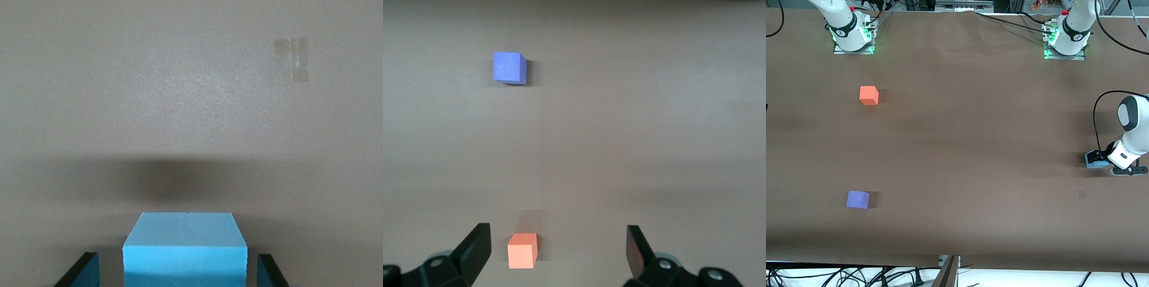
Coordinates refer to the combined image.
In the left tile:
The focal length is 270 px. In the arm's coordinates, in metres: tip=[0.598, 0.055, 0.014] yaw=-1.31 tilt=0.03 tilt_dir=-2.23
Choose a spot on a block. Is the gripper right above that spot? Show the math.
Block: at (185, 266)
Going straight down, the gripper lands at: (179, 258)
Gap right in the image ≈ 0.004 m
Gap up in the image ≈ 0.012 m, ignoring height (the point only appears below the landing spot because of the viewpoint)
Image right, in the arm's axes = (cos(yaw), sin(yaw)) = (cos(-1.31), sin(-1.31)) = (0.258, -0.966)
Image up, in the arm's axes = (-sin(yaw), cos(yaw)) = (0.966, 0.258)
Move = gap right × image right + gap up × image up = 0.004 × (0.258, -0.966) + 0.012 × (0.966, 0.258) = (0.013, -0.001) m
Goal = tip + move = (0.598, 0.055) + (0.013, -0.001) = (0.611, 0.054) m
Length of the move = √(0.013² + (-0.001)²) = 0.013 m
Lined up (within 0.02 m)? 0.013 < 0.02, so yes
